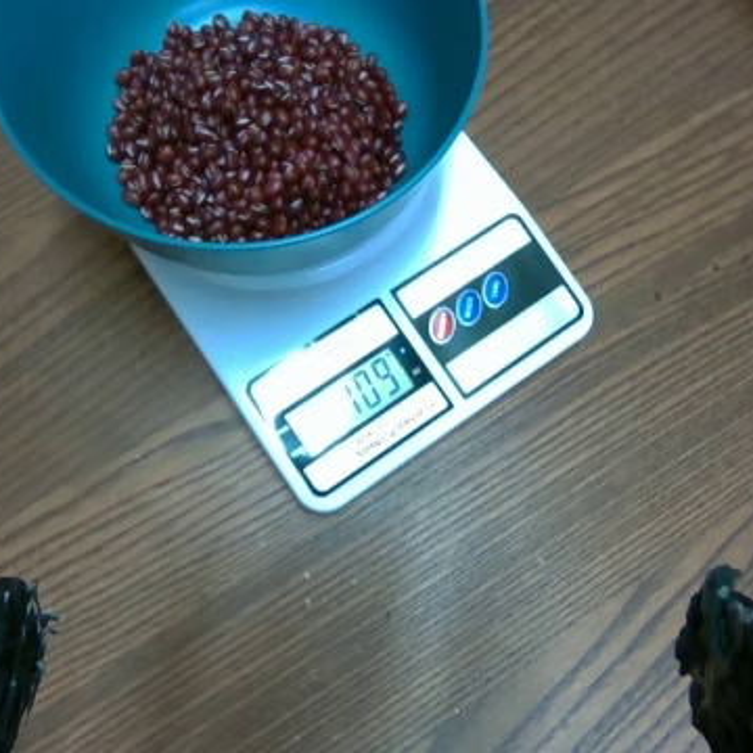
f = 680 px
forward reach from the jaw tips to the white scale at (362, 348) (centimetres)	18.9
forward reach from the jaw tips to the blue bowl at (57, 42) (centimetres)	20.5
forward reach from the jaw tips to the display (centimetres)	17.8
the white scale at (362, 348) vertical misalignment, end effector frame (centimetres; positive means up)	-4.1
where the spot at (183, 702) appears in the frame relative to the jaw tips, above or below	below
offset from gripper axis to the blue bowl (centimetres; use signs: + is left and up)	[11.6, 7.4]
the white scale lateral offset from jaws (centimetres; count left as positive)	0.4
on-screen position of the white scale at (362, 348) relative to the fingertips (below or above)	above
